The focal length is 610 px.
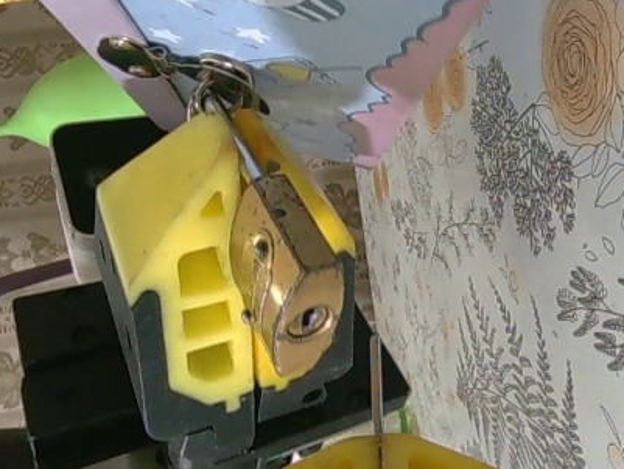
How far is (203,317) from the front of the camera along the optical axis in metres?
0.14

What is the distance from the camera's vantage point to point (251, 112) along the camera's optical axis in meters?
0.13

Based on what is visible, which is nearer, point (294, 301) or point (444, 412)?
point (294, 301)

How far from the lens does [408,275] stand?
421 millimetres

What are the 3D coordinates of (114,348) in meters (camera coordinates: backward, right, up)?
(-0.178, -0.056, -0.032)

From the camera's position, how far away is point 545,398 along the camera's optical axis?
0.20 m

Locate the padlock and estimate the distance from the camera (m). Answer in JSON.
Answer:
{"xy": [297, 289], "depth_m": 0.103}

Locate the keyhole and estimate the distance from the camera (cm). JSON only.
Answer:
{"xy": [313, 320], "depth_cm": 11.1}

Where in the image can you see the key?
[375,398]

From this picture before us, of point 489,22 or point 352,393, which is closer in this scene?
point 352,393

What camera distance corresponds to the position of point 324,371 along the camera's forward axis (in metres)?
0.15

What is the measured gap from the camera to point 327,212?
13.3 centimetres

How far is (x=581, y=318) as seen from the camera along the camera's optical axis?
6.42 inches

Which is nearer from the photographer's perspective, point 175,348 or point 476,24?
point 175,348

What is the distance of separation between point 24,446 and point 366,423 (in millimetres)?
130

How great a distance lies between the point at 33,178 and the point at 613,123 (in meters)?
0.70

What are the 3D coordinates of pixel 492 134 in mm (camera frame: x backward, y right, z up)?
(-213, 65, 36)

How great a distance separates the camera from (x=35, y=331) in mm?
176

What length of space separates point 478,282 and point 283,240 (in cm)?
17.1

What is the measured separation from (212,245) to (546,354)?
0.12 meters
